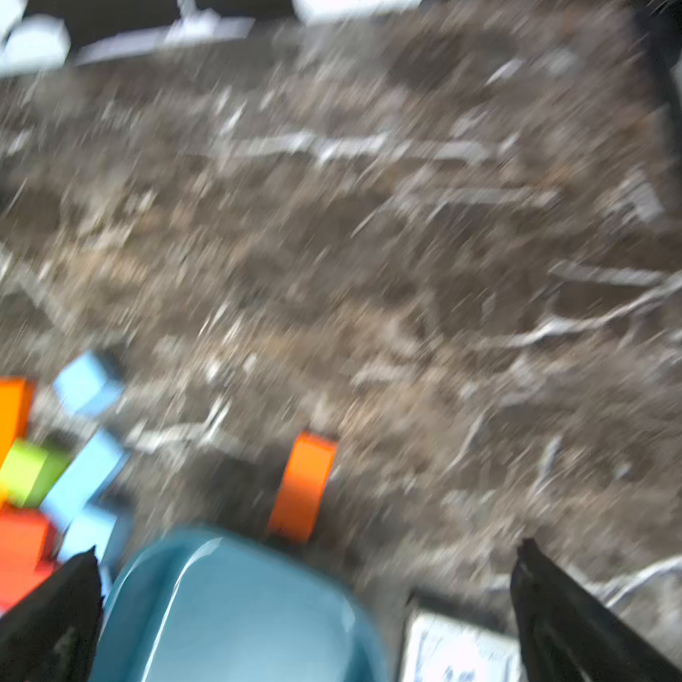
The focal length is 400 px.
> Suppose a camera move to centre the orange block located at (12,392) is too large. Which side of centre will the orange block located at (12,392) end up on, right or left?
right
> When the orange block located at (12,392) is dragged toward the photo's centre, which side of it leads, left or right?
right
